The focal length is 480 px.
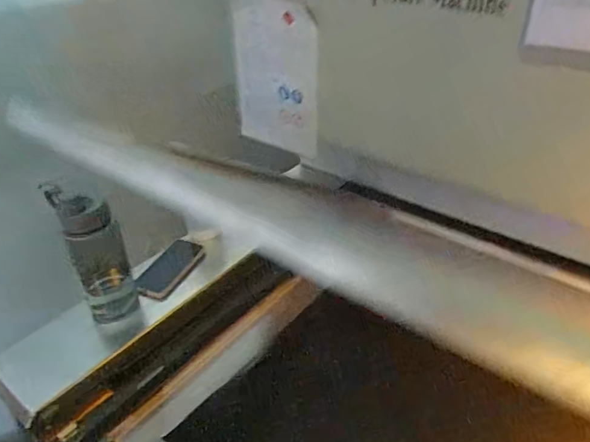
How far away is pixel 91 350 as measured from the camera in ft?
2.770

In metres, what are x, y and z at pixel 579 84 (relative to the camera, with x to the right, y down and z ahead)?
(0.396, -0.190, 0.670)

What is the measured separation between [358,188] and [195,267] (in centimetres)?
39.0

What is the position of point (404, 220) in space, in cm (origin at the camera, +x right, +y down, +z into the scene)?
(23.1, -0.2, 102.0)

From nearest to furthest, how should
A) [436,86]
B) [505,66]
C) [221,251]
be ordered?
1. [505,66]
2. [436,86]
3. [221,251]

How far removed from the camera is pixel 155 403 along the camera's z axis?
79.0cm

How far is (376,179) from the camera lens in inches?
40.13

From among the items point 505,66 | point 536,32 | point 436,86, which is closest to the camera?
point 536,32

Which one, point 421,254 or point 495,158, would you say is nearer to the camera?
point 495,158

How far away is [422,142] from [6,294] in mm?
813

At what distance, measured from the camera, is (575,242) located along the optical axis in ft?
2.801

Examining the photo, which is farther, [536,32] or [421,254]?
[421,254]

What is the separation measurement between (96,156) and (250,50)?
389 millimetres

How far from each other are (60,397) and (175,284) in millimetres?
279

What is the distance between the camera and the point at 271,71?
95.5 centimetres

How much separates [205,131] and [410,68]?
1.623ft

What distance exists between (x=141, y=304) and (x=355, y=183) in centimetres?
50.6

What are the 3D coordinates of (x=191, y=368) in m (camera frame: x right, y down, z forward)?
(-0.185, 0.264, 0.860)

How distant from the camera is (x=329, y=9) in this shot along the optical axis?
808 mm

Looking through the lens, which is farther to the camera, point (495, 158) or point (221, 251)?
point (221, 251)

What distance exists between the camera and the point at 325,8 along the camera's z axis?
0.814 meters

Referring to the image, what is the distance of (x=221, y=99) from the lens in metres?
1.062

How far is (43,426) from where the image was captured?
760 millimetres
